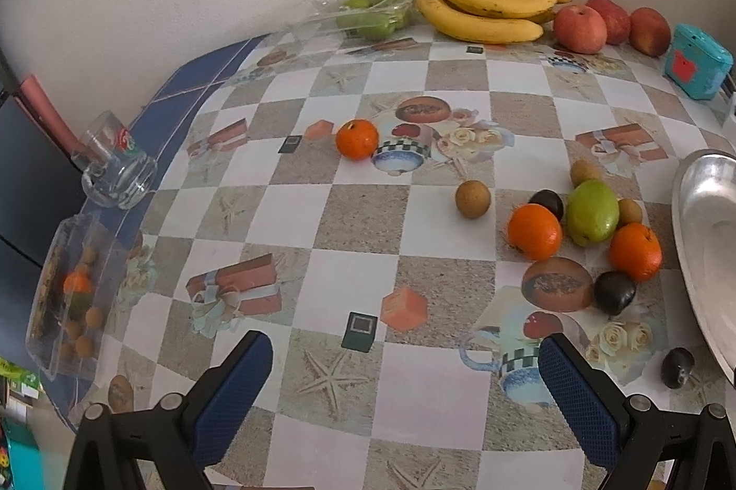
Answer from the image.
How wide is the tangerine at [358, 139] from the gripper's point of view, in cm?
Approximately 3.6 cm
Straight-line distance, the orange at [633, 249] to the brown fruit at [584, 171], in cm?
Approximately 7.3 cm
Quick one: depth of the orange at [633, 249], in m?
Approximately 0.167 m
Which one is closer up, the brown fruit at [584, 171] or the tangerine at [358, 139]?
The brown fruit
